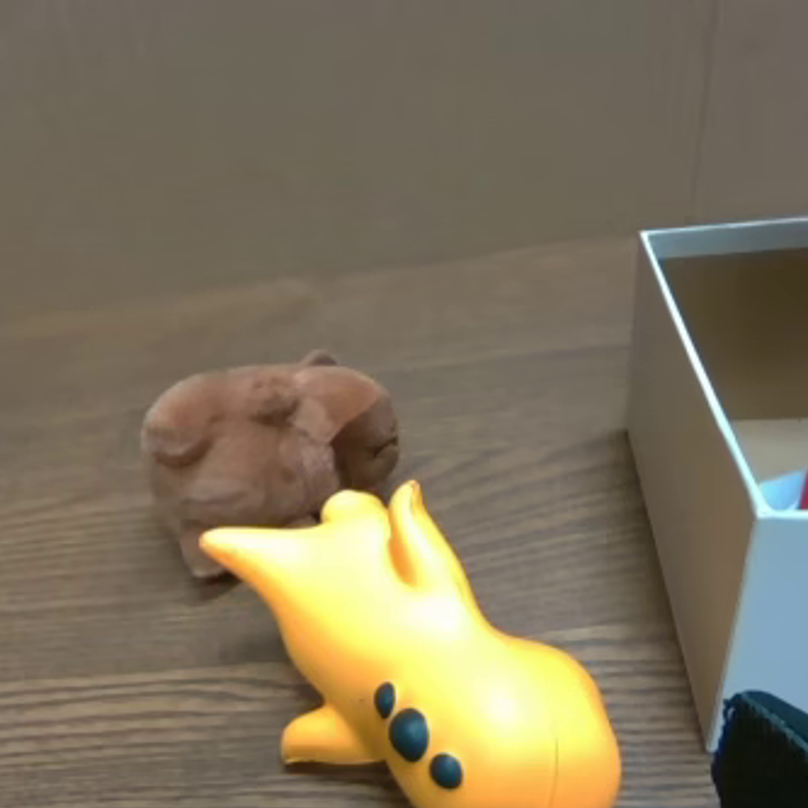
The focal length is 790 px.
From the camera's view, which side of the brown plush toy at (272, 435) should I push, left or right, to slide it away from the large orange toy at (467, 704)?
right

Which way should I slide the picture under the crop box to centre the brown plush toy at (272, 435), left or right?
right

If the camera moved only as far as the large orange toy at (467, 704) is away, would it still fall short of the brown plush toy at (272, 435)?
yes

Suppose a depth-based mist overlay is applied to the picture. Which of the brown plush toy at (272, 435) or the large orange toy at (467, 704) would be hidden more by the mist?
the brown plush toy

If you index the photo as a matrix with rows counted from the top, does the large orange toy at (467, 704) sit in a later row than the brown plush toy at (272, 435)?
yes

